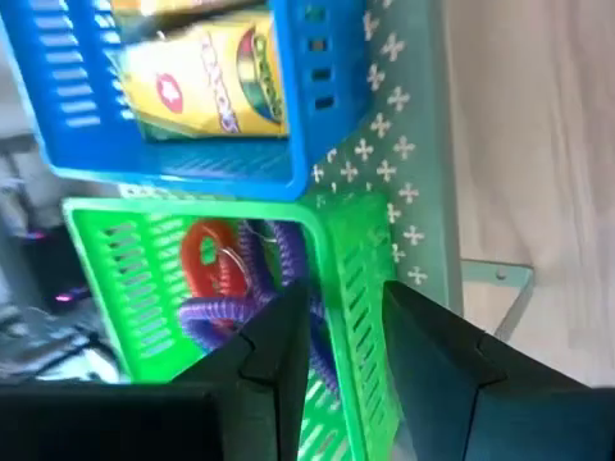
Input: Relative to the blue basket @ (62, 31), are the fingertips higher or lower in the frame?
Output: lower
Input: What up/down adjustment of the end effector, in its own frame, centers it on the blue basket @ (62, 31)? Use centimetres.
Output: 7.8 up
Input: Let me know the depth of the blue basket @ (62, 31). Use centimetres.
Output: 18.4
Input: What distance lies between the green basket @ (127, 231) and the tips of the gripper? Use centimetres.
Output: 12.7
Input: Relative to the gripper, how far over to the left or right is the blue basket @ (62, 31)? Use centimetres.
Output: 12.1 to the left
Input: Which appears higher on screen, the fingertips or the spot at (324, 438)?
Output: the fingertips
